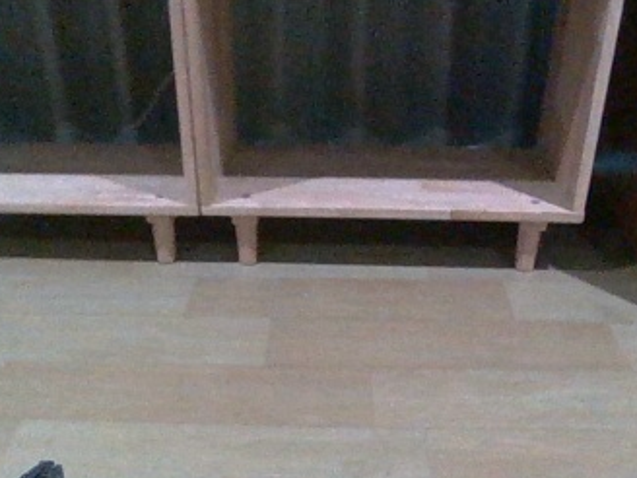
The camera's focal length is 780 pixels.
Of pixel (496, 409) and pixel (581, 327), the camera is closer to pixel (496, 409).
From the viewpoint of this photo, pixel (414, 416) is 922mm away.
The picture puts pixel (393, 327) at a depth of 1100mm.
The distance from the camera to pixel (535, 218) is 1210mm.
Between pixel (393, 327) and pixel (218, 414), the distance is 300mm.
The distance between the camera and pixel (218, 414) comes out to 927mm.
